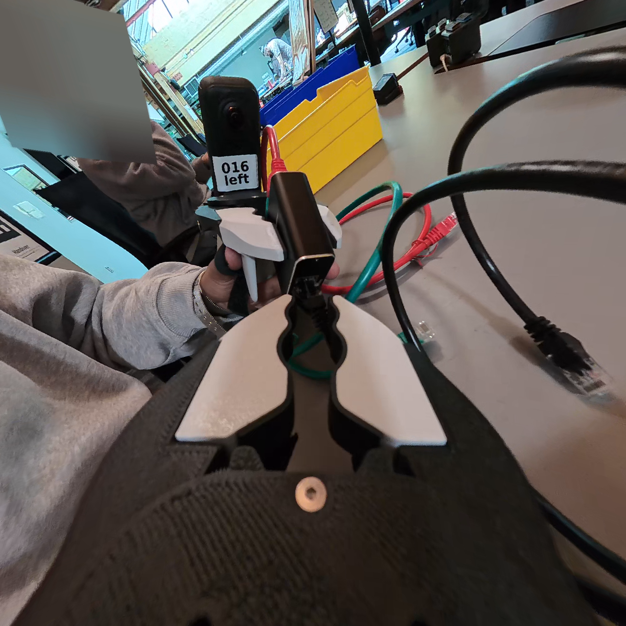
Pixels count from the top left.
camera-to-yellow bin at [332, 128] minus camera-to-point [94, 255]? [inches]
My estimate is -117.5in.
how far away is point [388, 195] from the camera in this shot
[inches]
Point [388, 195] sits about 13.2in away.
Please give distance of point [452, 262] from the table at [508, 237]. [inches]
About 1.6in, straight-line.
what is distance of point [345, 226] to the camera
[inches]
About 13.5in.
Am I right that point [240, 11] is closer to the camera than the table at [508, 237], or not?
nope
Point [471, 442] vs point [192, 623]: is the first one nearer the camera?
nope
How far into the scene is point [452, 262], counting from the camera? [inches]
About 8.3in from the camera.
